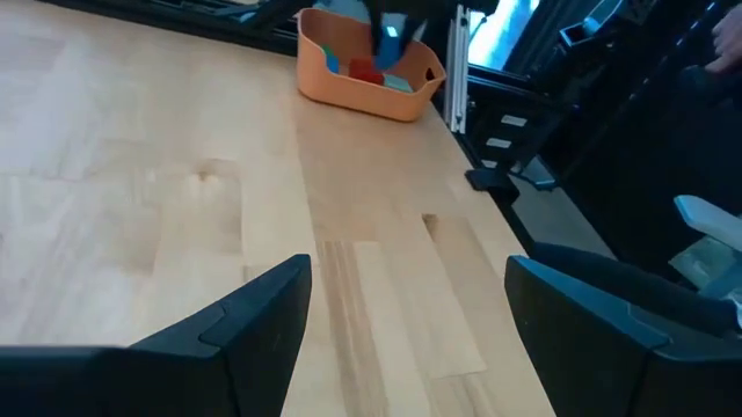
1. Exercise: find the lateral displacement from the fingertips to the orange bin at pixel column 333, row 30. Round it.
left by 6 centimeters
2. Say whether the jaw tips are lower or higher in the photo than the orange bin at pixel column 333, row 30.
lower
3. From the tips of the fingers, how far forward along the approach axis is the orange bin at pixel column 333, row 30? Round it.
37 centimeters
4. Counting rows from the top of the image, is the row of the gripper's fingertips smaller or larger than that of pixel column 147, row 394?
smaller
